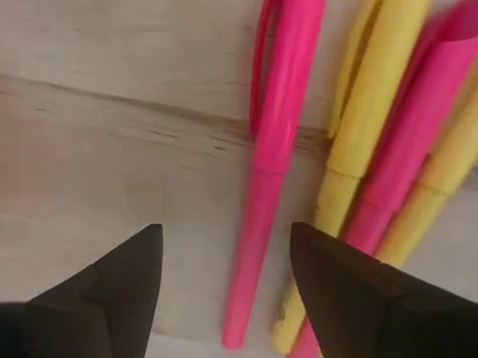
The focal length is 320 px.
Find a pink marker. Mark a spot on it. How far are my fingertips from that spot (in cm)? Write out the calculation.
Where the fingertips would meet: at (232, 235), depth ~ 10.9 cm
Pink marker: at (452, 38), depth ~ 8.3 cm
Ahead = object depth - fingertip depth = 8.3 - 10.9 = -2.6 cm
Right of the fingertips ~ 5.5 cm
Down from the fingertips ~ -5.6 cm
Distance = sqrt(ahead**2 + right**2 + down**2) = sqrt((-2.6)**2 + 5.5**2 + (-5.6)**2) = 8.3 cm
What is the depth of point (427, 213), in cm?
10.0
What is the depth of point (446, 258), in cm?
11.5
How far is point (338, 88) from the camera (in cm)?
9.4
